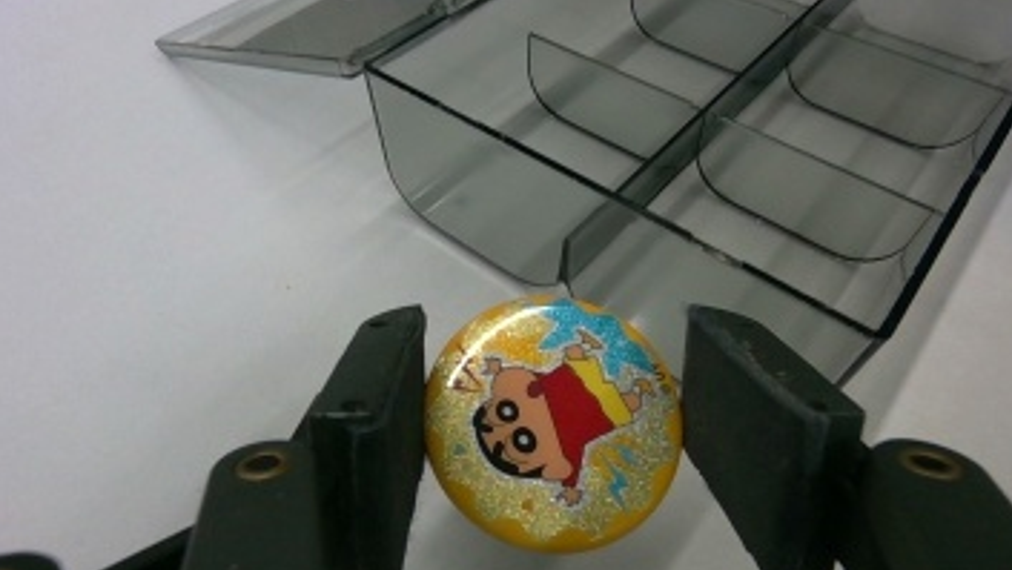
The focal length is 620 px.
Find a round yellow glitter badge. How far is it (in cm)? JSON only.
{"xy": [551, 416], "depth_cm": 8.8}
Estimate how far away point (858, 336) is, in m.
0.098
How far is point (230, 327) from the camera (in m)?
0.156
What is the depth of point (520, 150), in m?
0.125
